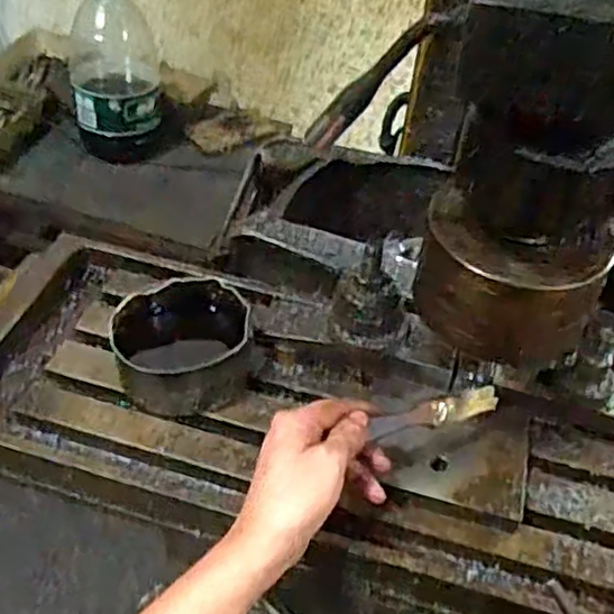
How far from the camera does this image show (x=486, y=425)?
568mm

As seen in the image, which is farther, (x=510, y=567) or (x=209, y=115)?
(x=209, y=115)

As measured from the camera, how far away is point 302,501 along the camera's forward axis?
0.42 metres

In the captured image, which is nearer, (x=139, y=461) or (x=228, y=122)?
(x=139, y=461)

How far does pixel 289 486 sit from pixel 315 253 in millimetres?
332

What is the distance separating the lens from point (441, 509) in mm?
535

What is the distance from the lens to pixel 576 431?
1.959 feet

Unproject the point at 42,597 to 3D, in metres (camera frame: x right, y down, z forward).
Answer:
(-0.510, 0.560, 1.403)

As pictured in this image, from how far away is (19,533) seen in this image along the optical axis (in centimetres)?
142.2

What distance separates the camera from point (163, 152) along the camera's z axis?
5.372 feet

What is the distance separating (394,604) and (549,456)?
16.8cm

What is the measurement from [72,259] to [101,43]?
35.75 inches

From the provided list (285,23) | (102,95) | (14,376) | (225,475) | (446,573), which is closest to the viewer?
(446,573)

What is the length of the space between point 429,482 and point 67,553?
3.654ft

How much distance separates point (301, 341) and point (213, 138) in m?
1.10

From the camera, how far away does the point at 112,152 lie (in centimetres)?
162.9

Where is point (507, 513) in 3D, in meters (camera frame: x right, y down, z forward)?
(0.143, 0.147, 0.513)

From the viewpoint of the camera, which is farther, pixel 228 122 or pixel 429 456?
pixel 228 122

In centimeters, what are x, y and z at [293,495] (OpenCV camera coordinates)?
(-0.8, 10.9, 41.8)

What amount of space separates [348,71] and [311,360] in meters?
1.28

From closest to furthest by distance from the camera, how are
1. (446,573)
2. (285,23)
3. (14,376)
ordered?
(446,573)
(14,376)
(285,23)

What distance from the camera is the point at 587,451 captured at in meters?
0.58

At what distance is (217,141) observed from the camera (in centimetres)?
162.6
